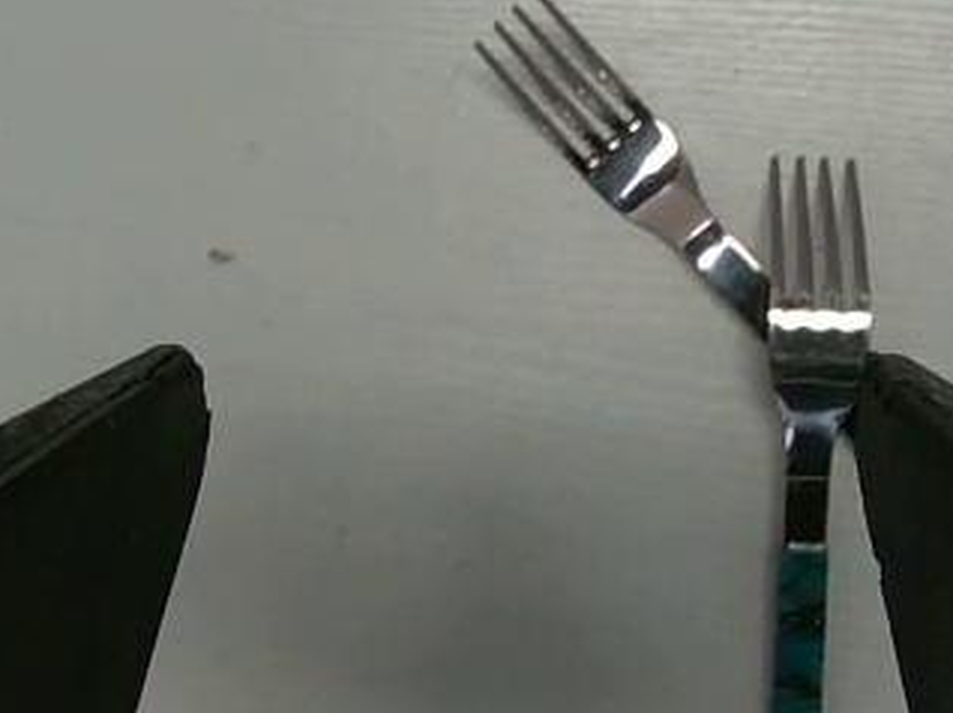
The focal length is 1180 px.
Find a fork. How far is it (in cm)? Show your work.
Location: (579, 103)
Opposite edges: (515, 33), (765, 303)
Apparent span = √((765 − 515)² + (303 − 33)²) = 368 px
Actual span ≈ 9.5 cm
Depth = focal length × actual span / apparent span = 1180 × 9.5 / 368 = 30.5 cm
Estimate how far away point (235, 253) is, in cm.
31.3
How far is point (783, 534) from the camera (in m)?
0.297
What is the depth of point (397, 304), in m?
0.310
